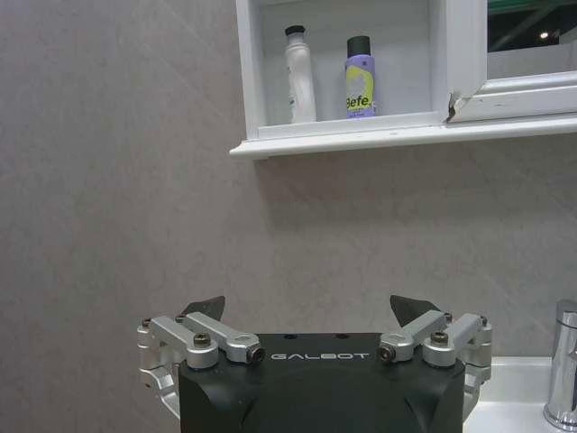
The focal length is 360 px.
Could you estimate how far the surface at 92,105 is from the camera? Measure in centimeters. Roughly 64.7 centimeters.
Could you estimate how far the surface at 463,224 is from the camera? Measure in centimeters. Roughly 58.5 centimeters.
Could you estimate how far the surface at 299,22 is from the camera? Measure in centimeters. Roughly 57.5 centimeters.
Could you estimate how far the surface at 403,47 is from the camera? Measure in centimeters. Roughly 56.0 centimeters.
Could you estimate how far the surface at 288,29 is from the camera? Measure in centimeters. Roughly 52.8 centimeters.
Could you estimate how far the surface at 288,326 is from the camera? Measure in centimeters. Roughly 65.9 centimeters.
